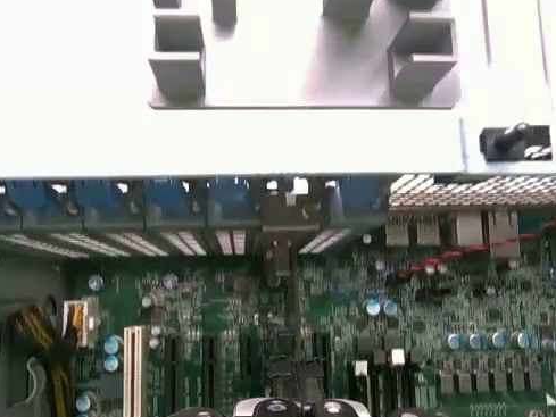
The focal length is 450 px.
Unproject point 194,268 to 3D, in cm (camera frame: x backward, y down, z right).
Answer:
(-25.2, 3.4, -4.7)

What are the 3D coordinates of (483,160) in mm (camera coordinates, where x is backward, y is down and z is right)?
(-117, -12, 53)

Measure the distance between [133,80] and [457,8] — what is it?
229mm

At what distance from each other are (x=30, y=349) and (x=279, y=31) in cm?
23.9

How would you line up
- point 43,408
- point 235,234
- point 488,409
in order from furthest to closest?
point 488,409 → point 43,408 → point 235,234

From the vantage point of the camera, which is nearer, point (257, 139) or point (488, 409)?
point (257, 139)

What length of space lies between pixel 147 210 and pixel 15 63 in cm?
21.1

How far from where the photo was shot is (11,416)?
0.184 metres

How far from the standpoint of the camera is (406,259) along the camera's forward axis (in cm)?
26.2

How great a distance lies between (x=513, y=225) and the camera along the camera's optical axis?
9.50 inches

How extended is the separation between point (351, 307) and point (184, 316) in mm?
95

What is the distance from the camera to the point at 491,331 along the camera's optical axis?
0.257 meters

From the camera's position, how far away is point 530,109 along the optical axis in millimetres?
310

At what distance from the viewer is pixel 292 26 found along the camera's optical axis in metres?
0.305

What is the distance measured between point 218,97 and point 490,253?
0.610 feet

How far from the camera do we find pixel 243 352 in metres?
0.243

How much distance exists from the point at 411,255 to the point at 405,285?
18 mm

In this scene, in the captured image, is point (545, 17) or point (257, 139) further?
point (545, 17)

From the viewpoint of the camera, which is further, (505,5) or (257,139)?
(505,5)

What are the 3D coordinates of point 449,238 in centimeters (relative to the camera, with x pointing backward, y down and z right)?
(-25.1, 1.7, 9.6)

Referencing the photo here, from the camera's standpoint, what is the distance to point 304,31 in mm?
305

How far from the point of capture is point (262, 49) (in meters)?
0.300

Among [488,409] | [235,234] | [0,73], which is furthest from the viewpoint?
[0,73]
